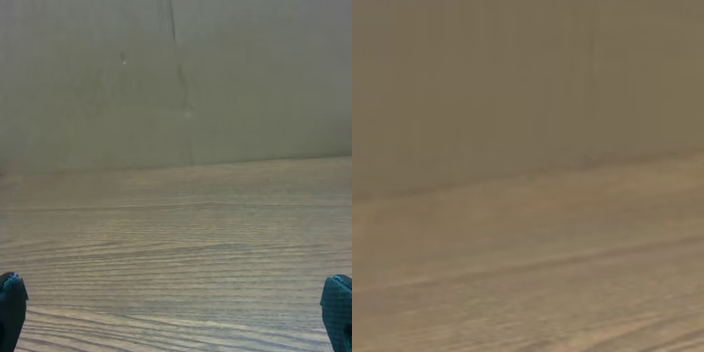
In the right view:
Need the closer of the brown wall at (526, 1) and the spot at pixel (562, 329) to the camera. the spot at pixel (562, 329)
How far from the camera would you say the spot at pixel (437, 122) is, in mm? about 598 millimetres
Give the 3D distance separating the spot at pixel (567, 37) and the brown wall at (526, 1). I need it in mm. about 46 millimetres
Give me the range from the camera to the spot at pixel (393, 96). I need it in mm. about 579 millimetres
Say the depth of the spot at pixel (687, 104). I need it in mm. about 646 millimetres
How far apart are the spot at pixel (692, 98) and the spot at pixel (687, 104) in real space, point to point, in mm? about 7 millimetres
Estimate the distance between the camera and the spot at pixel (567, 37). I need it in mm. about 591 millimetres
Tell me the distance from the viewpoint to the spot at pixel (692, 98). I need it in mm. about 643 millimetres
